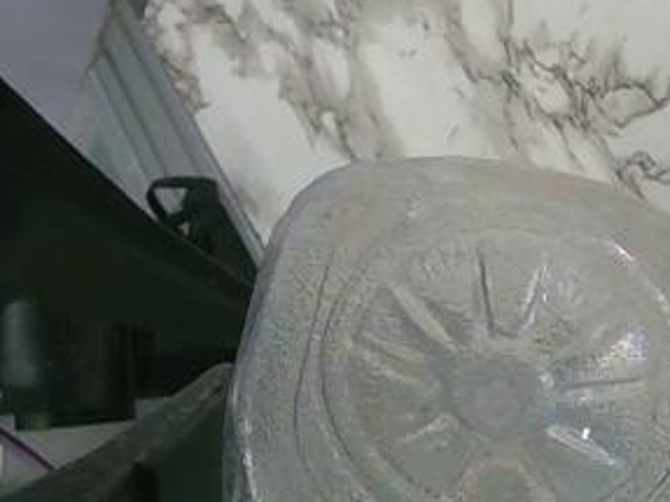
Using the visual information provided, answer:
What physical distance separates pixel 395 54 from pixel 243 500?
37.9 cm

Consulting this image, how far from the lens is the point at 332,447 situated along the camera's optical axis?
0.117 metres

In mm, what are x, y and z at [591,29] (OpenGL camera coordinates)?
(97, 84, -373)

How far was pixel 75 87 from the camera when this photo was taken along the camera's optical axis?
78.6 cm

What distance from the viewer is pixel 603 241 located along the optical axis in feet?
0.414

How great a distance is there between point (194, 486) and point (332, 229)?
35mm

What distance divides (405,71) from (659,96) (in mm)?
152

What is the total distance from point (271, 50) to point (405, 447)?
1.563ft

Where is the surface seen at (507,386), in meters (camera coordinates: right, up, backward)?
(0.020, -0.016, -0.118)

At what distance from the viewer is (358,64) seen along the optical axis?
502 mm

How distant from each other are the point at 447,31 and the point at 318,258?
0.336 m

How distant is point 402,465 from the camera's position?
114mm

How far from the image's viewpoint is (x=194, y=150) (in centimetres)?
64.3

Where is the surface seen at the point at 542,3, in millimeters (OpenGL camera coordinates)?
(83, 99, -396)

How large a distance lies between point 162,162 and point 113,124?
8.1 centimetres

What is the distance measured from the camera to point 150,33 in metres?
0.702

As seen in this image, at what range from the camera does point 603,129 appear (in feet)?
1.206

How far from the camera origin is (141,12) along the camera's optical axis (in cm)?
72.8
